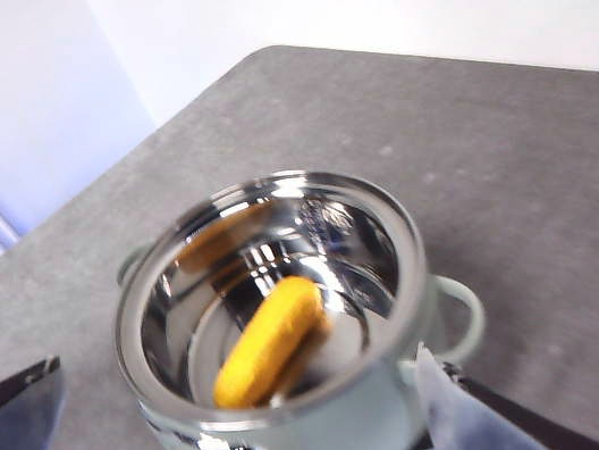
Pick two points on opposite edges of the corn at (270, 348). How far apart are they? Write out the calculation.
Real span ≈ 4.8 cm
Edges: (243, 328), (289, 362)
Span in pixels = √((289 − 243)² + (362 − 328)²) = 57 px
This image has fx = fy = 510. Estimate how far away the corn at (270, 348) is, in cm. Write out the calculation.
Depth = focal length × real span / span in pixels = 510 × 4.8 / 57 = 42.9 cm
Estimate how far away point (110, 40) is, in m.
1.42
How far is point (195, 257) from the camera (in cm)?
45.4
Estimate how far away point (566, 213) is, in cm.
48.0
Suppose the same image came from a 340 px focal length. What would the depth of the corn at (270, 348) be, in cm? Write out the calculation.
Depth = focal length × real span / span in pixels = 340 × 4.8 / 57 = 28.6 cm
